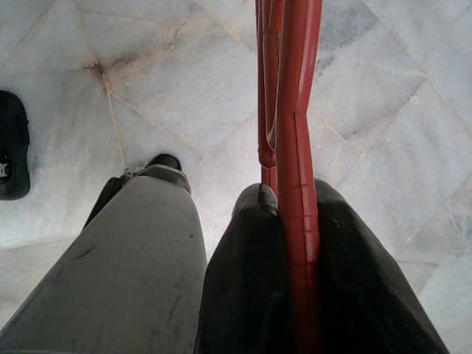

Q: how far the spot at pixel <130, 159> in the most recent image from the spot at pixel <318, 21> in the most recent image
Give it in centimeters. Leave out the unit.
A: 57.1
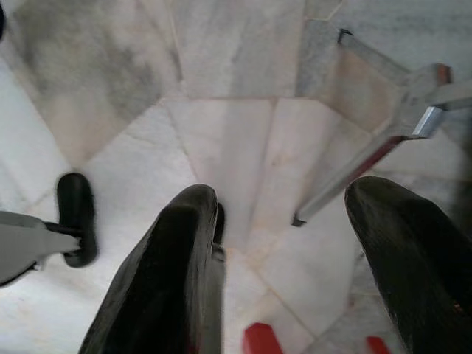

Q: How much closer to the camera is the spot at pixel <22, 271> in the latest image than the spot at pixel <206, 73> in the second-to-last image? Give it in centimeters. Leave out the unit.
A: 17.1
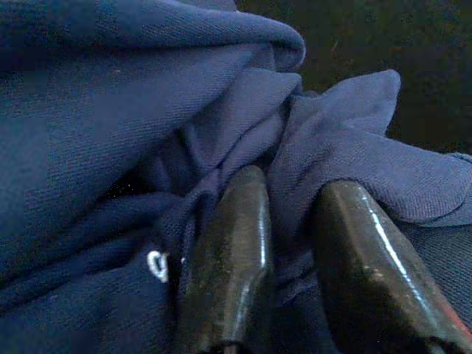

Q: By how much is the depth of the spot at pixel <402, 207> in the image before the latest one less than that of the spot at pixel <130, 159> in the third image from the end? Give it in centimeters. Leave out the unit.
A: 51.3
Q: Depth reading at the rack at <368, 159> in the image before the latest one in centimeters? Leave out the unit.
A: 39.8
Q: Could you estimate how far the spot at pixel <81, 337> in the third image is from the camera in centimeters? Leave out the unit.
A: 6.2
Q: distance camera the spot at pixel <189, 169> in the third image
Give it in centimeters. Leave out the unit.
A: 9.8
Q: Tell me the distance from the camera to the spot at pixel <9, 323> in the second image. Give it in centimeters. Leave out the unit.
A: 61.7
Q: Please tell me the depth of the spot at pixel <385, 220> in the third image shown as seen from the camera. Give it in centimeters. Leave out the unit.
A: 6.5
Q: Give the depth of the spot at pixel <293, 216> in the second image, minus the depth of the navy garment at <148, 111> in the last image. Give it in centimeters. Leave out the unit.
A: 57.1
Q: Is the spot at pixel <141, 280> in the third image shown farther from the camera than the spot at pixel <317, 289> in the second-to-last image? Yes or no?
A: no
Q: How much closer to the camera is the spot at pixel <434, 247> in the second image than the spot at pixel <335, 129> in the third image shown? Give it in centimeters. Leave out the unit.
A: 3.5
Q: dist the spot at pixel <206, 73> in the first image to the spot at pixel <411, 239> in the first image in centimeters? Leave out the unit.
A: 63.3
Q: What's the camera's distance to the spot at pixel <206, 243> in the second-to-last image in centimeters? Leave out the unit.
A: 7.9
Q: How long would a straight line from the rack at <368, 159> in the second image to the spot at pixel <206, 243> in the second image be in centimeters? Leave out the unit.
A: 37.1
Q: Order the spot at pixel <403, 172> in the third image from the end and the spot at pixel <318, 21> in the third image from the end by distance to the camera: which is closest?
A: spot at pixel <318, 21> in the third image from the end
